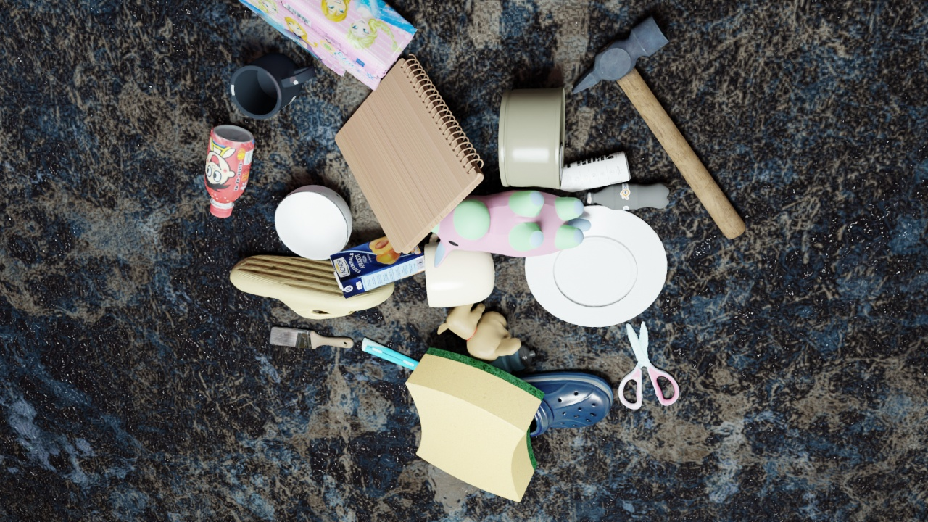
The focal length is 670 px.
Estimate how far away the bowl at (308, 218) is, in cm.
99.7
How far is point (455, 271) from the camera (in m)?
0.939
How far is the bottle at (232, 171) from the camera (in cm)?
98.7
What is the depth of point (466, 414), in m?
1.024
